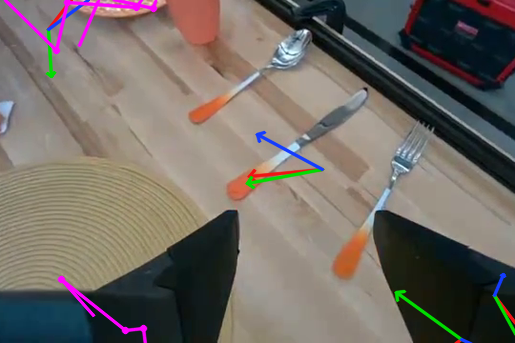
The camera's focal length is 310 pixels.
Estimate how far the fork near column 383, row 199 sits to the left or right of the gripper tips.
10.3 cm right.

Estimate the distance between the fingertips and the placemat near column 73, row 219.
Roughly 31.9 cm.

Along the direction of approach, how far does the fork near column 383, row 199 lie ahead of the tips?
Roughly 22.0 cm.

